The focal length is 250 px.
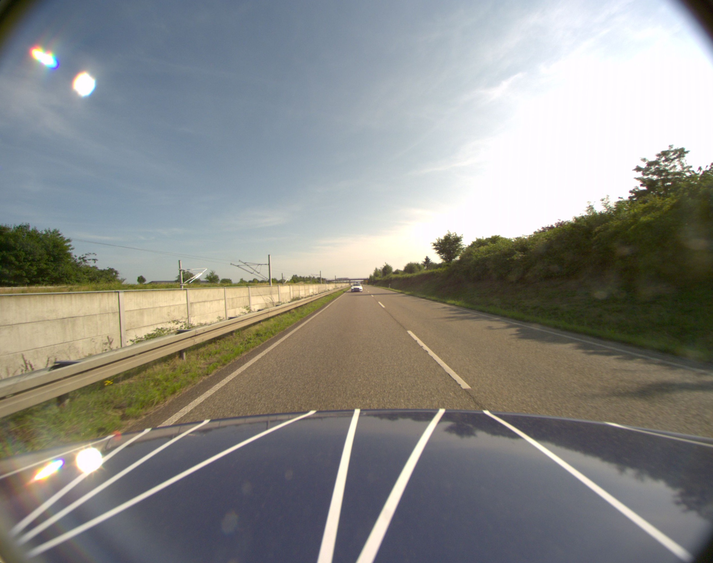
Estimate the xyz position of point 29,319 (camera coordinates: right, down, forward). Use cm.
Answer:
(-1218, 130, 929)

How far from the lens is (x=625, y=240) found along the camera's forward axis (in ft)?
35.5

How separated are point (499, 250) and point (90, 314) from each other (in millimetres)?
25500

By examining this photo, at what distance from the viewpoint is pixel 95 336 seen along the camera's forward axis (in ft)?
37.8

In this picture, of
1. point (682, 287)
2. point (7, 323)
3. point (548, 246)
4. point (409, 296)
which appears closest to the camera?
point (682, 287)

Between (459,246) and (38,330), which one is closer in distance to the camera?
(38,330)

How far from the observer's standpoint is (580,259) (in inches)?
536

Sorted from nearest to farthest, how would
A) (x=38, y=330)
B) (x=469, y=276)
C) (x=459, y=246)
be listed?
1. (x=38, y=330)
2. (x=469, y=276)
3. (x=459, y=246)

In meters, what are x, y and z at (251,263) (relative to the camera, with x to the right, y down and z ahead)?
(-15.22, -3.00, 35.86)

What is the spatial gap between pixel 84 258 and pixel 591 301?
7036cm

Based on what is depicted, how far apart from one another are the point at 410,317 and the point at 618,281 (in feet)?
28.3

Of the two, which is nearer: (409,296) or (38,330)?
(38,330)

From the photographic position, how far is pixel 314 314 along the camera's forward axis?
13743 mm

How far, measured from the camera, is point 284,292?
112 feet

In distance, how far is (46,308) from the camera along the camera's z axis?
9.80 m

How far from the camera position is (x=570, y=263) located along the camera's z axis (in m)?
14.2

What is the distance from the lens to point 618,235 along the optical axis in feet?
35.3

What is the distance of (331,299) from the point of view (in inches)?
909

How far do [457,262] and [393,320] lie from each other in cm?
2079

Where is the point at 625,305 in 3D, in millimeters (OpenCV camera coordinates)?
(9024, 707, 8452)

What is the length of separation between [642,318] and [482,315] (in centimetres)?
433

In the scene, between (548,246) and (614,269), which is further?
(548,246)

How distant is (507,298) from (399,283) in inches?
1667
